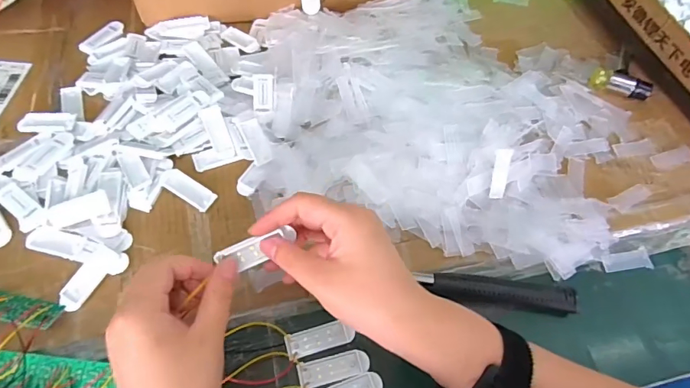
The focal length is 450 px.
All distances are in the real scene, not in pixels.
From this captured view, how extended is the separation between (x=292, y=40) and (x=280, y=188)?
7.84 inches

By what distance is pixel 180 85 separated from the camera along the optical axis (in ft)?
1.614

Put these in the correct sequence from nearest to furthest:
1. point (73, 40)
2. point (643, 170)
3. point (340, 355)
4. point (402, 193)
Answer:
point (340, 355) → point (402, 193) → point (643, 170) → point (73, 40)

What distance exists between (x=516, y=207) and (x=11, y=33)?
60.9 cm

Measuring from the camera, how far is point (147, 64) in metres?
0.512

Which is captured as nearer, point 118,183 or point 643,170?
point 118,183

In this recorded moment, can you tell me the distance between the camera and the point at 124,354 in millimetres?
262

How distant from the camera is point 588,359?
0.390 metres

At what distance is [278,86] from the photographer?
1.553ft

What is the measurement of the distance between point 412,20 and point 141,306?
1.515ft

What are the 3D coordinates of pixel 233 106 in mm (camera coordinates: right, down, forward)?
(-119, -93, 477)

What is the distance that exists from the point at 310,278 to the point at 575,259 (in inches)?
10.58

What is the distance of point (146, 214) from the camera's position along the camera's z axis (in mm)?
425

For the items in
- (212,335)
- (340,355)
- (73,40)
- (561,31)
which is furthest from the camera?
(561,31)

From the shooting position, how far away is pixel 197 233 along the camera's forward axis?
1.379 ft

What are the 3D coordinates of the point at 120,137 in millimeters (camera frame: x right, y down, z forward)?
(-224, -56, 446)

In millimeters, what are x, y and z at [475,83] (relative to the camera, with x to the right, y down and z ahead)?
(143, -122, 491)

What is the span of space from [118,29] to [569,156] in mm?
555

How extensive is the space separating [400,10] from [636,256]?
387 mm

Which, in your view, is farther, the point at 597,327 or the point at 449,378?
the point at 597,327

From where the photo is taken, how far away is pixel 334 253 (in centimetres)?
29.4

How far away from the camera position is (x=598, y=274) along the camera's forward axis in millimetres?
430

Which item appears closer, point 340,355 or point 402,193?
point 340,355
